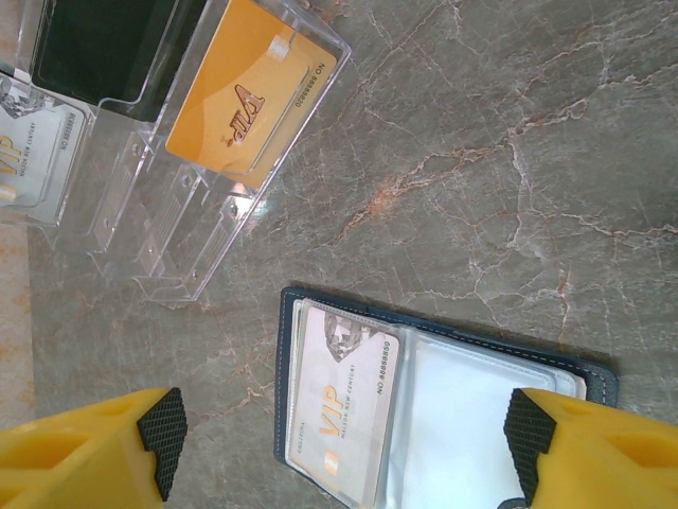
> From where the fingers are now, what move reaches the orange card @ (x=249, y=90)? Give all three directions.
47 mm left, 55 mm up, 149 mm forward.
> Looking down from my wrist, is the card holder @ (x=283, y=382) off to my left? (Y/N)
Y.
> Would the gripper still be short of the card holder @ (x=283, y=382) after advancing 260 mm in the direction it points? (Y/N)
N.
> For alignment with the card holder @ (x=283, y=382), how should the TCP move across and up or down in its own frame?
34 mm left, 96 mm down.
